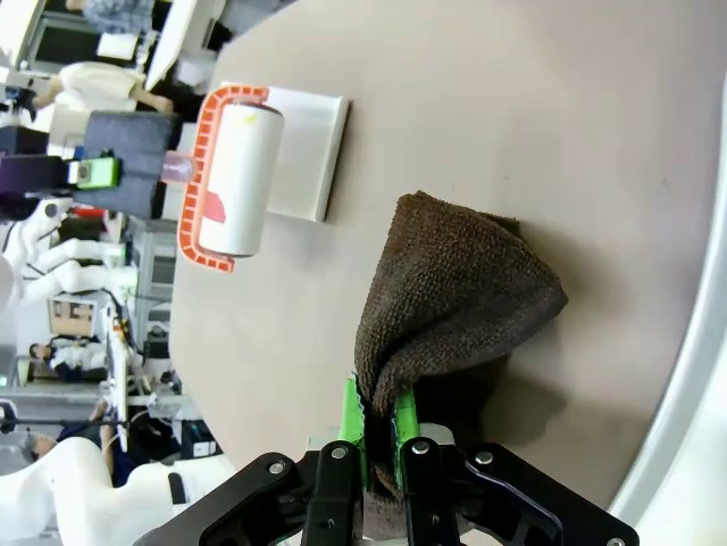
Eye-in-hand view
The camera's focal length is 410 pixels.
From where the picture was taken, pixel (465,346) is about 136 millimeters away.
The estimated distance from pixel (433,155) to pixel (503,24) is 98 millimeters.
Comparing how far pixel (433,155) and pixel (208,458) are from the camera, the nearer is pixel (433,155).
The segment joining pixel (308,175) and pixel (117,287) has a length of 1806 millimeters.
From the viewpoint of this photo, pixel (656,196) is 148 millimeters away.
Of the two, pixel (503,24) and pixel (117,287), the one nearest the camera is pixel (503,24).
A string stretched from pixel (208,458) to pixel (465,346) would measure 678 millimeters.
